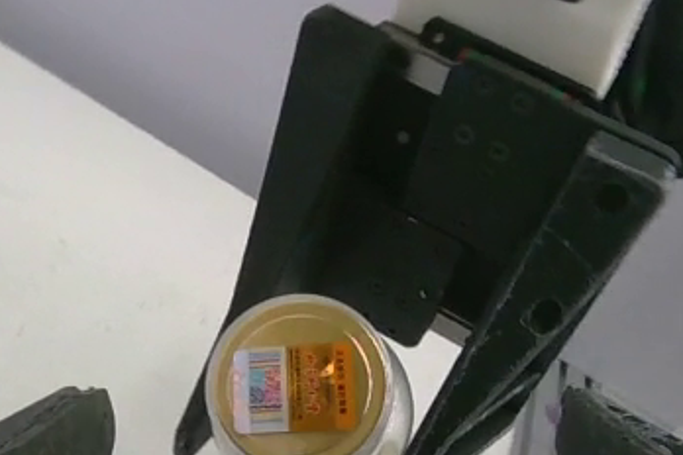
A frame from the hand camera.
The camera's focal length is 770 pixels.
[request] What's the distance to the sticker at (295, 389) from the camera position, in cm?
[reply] 16 cm
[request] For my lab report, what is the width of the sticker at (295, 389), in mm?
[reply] 18 mm
